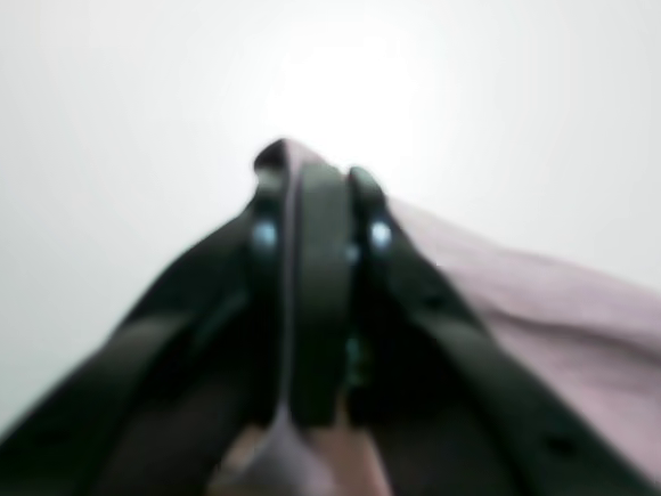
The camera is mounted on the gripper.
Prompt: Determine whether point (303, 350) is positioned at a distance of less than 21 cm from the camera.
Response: yes

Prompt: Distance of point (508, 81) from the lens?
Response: 22.7 cm

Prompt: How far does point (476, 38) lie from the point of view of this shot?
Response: 23.1 cm

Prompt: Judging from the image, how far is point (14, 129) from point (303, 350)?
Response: 16.7 cm

